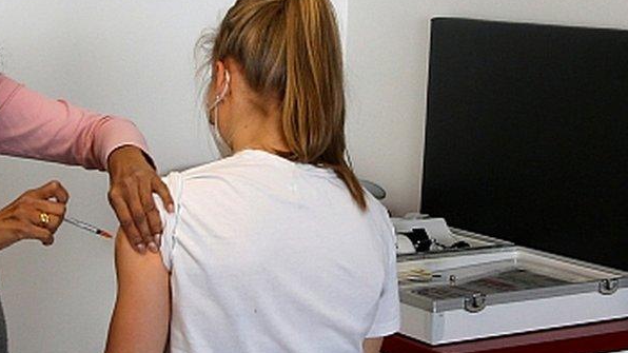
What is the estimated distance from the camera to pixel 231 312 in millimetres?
1492

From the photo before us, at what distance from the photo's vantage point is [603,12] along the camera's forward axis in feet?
8.63

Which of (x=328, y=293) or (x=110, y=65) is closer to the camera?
(x=328, y=293)

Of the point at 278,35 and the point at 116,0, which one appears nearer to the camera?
the point at 278,35

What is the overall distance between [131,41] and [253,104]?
159 centimetres

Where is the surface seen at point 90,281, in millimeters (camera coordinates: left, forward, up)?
(524, 3139, -247)

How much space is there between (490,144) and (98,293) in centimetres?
99

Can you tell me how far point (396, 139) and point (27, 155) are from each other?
4.42 feet

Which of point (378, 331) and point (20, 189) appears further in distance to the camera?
point (20, 189)

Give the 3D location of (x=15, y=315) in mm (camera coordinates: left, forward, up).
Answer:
(676, 3029, -315)

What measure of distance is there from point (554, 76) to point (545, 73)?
0.03 m

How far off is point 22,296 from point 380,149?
0.93 meters

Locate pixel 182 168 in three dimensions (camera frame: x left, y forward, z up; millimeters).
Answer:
(319, 3259, 20)

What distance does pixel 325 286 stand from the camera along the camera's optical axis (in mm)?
1540

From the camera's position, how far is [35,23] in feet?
9.67

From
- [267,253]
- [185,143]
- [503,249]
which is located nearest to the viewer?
[267,253]

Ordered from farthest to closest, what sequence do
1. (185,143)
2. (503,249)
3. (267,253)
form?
(185,143), (503,249), (267,253)

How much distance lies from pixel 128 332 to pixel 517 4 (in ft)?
5.20

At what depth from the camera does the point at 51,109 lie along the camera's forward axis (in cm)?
201

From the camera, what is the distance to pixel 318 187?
61.2 inches

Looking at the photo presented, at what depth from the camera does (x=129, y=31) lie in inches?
122

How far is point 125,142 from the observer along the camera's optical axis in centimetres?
190

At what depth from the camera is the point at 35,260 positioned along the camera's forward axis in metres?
3.03
